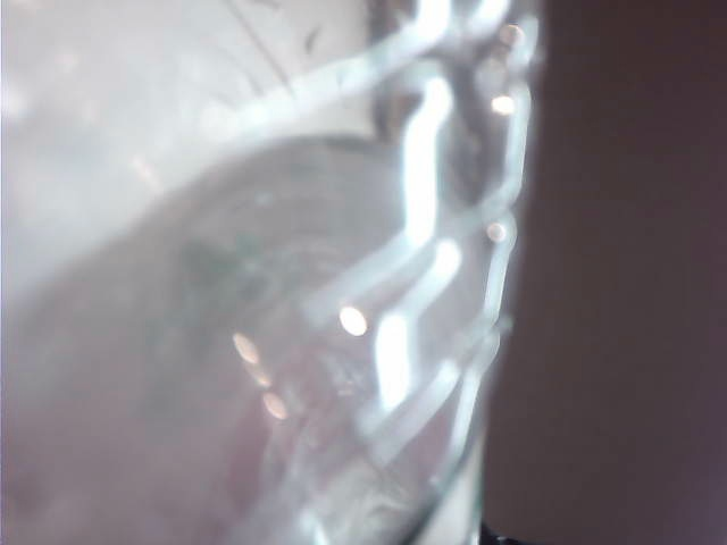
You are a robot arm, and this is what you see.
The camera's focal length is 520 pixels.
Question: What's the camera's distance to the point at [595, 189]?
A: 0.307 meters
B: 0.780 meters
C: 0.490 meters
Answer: C

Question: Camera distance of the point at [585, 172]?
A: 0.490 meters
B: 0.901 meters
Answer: A

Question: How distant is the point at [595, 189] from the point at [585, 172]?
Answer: 0.019 meters

